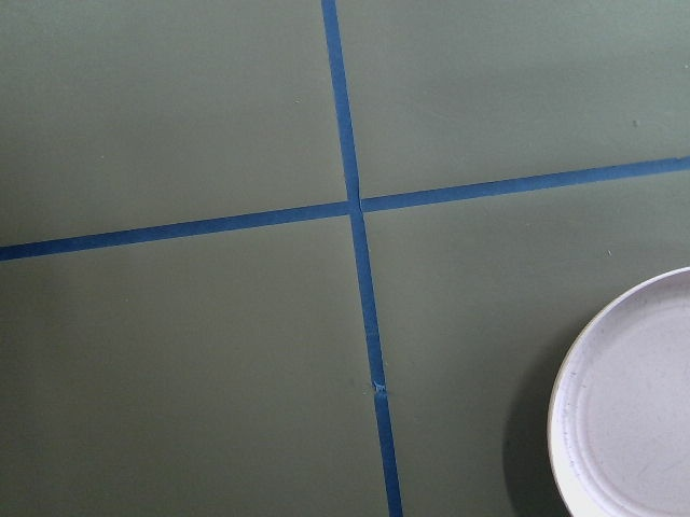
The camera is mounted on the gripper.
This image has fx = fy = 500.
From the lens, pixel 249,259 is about 0.362 meters away.
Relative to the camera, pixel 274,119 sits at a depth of 0.356 meters.
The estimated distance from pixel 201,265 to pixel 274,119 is 0.117 meters.
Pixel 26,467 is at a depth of 0.369 meters.
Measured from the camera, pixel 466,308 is 0.364 meters away.
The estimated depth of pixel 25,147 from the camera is 0.358 meters.
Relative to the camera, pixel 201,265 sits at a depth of 0.362 meters.
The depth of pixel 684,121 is 0.356 meters.
